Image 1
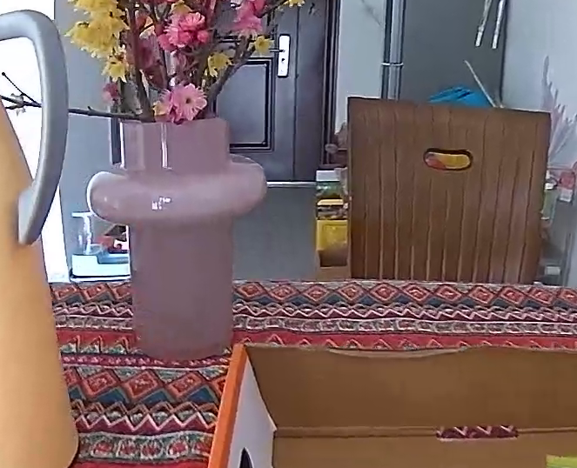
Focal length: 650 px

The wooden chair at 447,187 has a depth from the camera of 1251mm.
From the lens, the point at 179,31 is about 425mm away.
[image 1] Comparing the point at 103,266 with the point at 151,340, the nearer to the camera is the point at 151,340.
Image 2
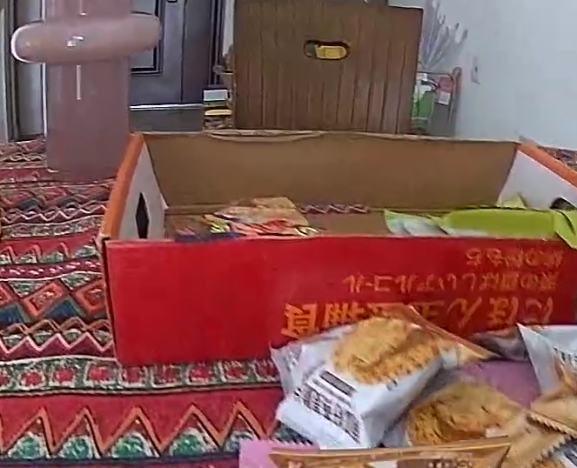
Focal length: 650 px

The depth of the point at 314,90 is 1373mm.
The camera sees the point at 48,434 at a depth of 275mm.
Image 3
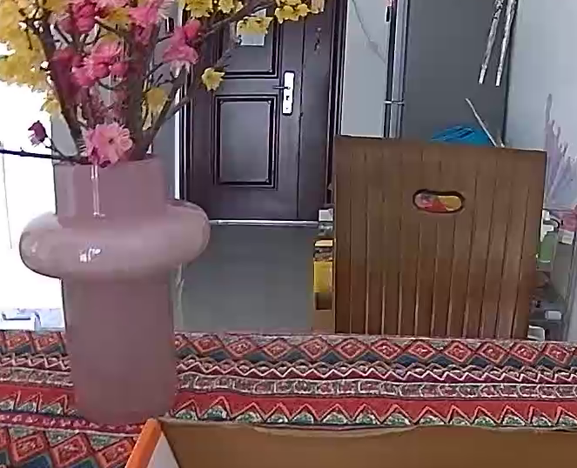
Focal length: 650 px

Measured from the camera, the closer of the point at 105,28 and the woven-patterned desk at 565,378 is the point at 105,28.
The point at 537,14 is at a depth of 2556mm.
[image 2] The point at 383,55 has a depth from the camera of 1363mm.
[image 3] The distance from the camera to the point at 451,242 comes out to 1192mm.
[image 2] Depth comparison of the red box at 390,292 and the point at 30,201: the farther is the point at 30,201.
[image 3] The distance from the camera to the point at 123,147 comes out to 425mm.
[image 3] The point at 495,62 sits 2966mm from the camera.
